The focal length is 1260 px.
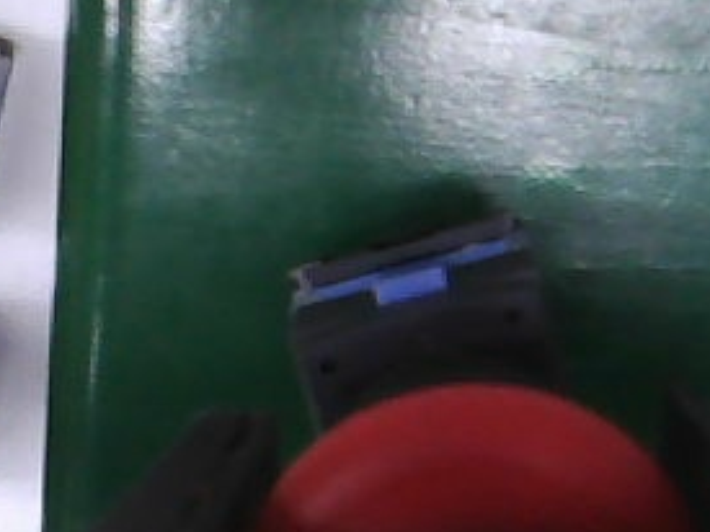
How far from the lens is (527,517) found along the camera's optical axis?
0.10 meters

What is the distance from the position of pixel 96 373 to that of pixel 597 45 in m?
0.09

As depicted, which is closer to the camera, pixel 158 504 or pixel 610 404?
pixel 158 504

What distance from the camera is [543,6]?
0.575 ft

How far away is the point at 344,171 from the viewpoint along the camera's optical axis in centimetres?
18.0

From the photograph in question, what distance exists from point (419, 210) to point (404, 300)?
1.51 inches

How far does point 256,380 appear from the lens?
0.19 meters

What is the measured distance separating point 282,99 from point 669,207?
0.06m

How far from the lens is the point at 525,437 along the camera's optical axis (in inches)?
4.19

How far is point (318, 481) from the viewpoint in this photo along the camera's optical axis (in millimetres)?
107

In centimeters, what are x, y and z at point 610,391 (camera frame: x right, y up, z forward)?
(3.8, -1.9, 18.8)

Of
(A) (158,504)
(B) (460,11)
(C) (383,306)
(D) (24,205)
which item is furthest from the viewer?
(D) (24,205)

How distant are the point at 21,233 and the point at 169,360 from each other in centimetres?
8.3

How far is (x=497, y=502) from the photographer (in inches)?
4.11

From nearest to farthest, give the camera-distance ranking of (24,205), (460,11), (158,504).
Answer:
(158,504)
(460,11)
(24,205)

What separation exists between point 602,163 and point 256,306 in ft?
0.18

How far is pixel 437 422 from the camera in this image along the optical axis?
0.11m

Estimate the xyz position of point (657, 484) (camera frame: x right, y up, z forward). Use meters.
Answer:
(0.026, -0.019, 0.109)

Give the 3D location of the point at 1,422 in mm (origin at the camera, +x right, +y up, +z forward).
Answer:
(-71, -31, 266)

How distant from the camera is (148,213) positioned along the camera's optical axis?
0.18 m

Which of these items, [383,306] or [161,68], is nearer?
[383,306]

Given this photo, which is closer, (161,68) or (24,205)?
(161,68)
